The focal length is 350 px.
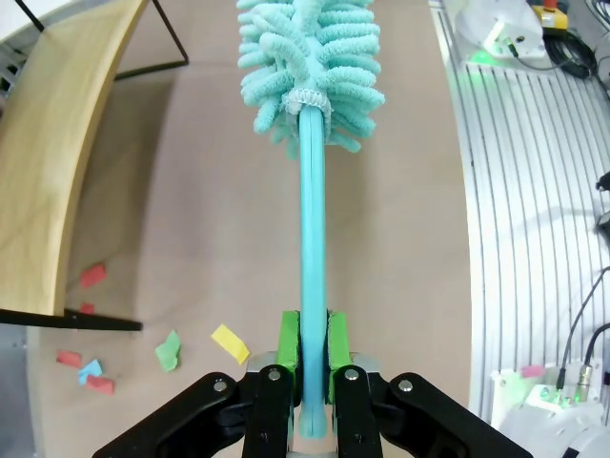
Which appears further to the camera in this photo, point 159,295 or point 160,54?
point 160,54

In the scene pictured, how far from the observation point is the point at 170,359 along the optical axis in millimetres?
374

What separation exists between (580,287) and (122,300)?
735 millimetres

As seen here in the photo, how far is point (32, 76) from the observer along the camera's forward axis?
0.314 meters

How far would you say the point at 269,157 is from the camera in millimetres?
429

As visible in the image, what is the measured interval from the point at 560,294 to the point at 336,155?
454mm

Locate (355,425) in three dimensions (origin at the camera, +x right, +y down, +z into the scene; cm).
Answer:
(1.3, 5.2, 8.4)

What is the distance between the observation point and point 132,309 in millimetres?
395

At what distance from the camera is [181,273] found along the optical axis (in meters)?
0.401

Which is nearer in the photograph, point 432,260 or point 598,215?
point 432,260

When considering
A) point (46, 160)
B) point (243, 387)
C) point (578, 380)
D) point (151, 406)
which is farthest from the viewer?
point (578, 380)

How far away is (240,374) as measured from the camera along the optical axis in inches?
14.44

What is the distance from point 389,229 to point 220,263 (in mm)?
202

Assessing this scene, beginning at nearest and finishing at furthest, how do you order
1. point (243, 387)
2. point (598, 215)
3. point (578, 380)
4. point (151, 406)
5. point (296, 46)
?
point (243, 387)
point (296, 46)
point (151, 406)
point (578, 380)
point (598, 215)

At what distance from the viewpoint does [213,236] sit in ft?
1.344

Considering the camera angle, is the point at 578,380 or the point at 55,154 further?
the point at 578,380

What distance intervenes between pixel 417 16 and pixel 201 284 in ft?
1.733

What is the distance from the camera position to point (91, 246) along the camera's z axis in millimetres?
422

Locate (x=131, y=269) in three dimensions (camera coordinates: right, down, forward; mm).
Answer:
(-232, 45, 409)

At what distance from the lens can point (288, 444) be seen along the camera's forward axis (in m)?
0.080

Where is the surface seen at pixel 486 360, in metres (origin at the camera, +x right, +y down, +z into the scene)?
(0.279, 0.198, 0.473)

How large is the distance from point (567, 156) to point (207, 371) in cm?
73.1

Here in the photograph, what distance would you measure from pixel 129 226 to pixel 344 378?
0.412 m
